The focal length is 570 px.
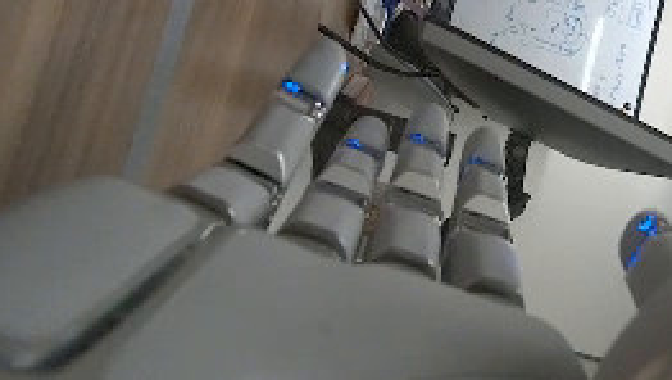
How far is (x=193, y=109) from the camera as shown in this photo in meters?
0.324

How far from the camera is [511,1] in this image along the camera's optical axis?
6.361 feet

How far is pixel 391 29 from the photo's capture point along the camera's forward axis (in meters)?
1.607

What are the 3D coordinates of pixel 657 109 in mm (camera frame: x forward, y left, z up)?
(2120, -1339, 303)

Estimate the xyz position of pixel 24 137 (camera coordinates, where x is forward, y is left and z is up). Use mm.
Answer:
(207, 88, 16)

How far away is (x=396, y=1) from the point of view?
61.51 inches

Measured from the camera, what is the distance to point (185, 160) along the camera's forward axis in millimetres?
336

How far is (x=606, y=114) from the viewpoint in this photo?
55.5 centimetres

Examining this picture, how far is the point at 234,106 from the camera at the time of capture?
15.09 inches

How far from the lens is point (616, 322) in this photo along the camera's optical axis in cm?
218.4

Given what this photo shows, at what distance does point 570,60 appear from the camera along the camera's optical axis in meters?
1.922

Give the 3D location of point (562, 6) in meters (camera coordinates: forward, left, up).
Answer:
(1.915, -0.820, 0.622)
